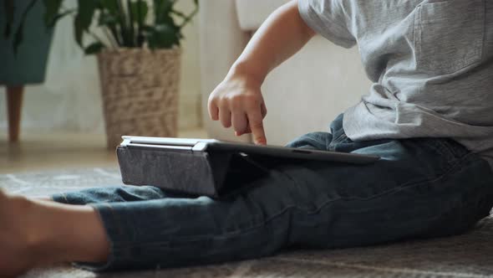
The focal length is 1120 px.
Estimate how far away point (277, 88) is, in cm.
228.7
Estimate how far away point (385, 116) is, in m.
1.32
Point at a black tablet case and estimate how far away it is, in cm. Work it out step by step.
Location: (189, 170)
Opposite edges: (120, 165), (264, 175)
Span in the image = √((264 − 120)² + (175 − 165)²) = 144 px
True span ≈ 15.7 cm
Depth = focal length × true span / span in the image = 1120 × 15.7 / 144 = 122.1 cm
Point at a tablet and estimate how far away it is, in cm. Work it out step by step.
Location: (242, 148)
Opposite edges: (124, 141), (378, 158)
Span in the image = √((378 − 124)² + (158 − 141)²) = 255 px
True span ≈ 27.0 cm
Depth = focal length × true span / span in the image = 1120 × 27.0 / 255 = 118.6 cm
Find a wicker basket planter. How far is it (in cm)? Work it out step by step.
Location: (139, 92)
Opposite edges: (136, 135), (143, 48)
Span in the image = √((143 − 136)² + (135 − 48)²) = 87 px
True span ≈ 21.7 cm
Depth = focal length × true span / span in the image = 1120 × 21.7 / 87 = 279.4 cm
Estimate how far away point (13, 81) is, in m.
3.15
